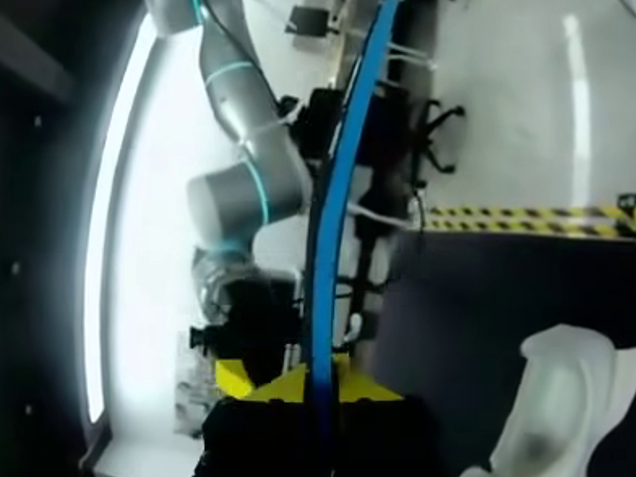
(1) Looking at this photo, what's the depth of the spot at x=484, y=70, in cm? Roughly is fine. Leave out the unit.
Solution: 170
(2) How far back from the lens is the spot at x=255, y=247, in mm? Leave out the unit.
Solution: 2975
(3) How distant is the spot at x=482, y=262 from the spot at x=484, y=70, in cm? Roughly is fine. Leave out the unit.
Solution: 178
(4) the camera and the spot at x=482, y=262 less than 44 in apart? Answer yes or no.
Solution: Yes
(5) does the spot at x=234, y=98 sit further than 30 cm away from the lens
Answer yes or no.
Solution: Yes
